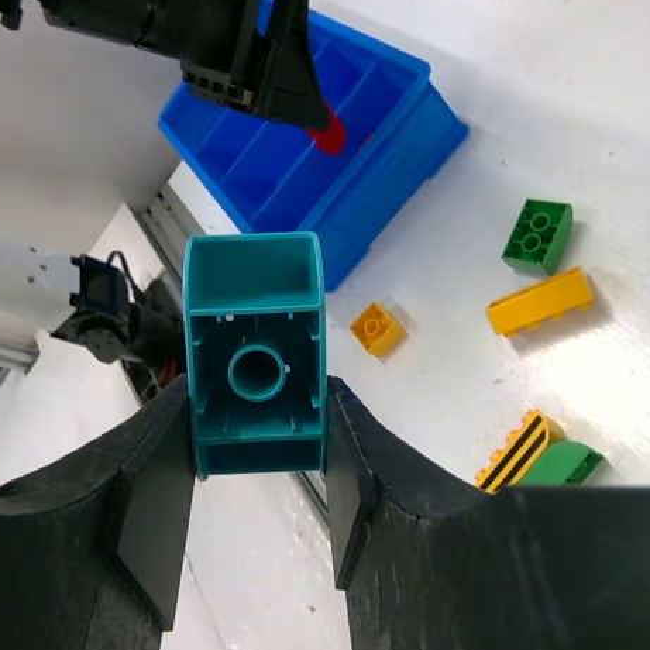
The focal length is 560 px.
Suppose the picture is spun 180°: on which side of the long yellow brick @ x=540, y=299 does the teal hollow-bottomed brick @ x=254, y=336 land, right or left?
1) left
2) right
2)
On the horizontal interval spanning the centers of the small orange brick @ x=379, y=327 and the teal hollow-bottomed brick @ x=254, y=336, which end, right or left, is the small orange brick @ x=379, y=327 at?
1) left
2) right
2)
Numbering the items starting from the image's right edge, which gets number 1, the long yellow brick @ x=540, y=299 or the small orange brick @ x=379, y=327?
1) the small orange brick
2) the long yellow brick
2)
Is the claim 'the green square brick @ x=536, y=234 is not on the right side of the photo' correct?
1) yes
2) no
2)
Which would a lidar pulse from the camera bounce back from later: the small orange brick @ x=379, y=327 or the teal hollow-bottomed brick @ x=254, y=336?
1) the teal hollow-bottomed brick
2) the small orange brick
2)
